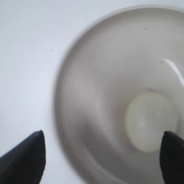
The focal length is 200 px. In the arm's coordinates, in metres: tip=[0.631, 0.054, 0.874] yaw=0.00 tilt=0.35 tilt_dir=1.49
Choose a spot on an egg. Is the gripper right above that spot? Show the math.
Egg: at (149, 120)
Spot straight below the gripper: (98, 122)
Offset right in the image ≈ 0.057 m
Offset up in the image ≈ 0.002 m
Image right, in the arm's axes = (cos(yaw), sin(yaw)) = (cos(0.00), sin(0.00)) = (1.000, 0.000)
Image up, in the arm's axes = (-sin(yaw), cos(yaw)) = (0.000, 1.000)
Move = offset right × image right + offset up × image up = 0.057 × (1.000, 0.000) + 0.002 × (0.000, 1.000) = (0.057, 0.002) m
New position = tip + move = (0.631, 0.054) + (0.057, 0.002) = (0.688, 0.056) m
Length of the move = √(0.057² + 0.002²) = 0.057 m
Lined up (within 0.02 m)? 0.057 ≥ 0.02, so no
